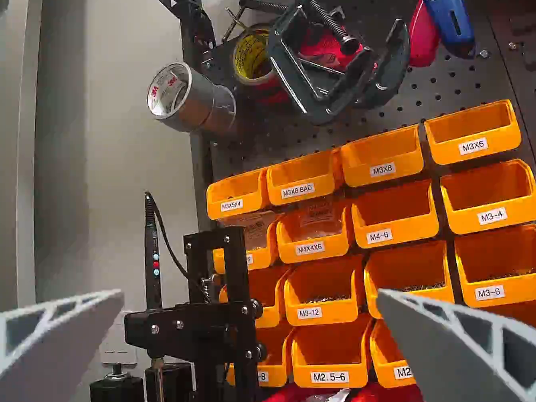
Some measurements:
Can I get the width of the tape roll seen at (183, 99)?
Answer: Around 81mm
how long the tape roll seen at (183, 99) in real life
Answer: Around 142mm
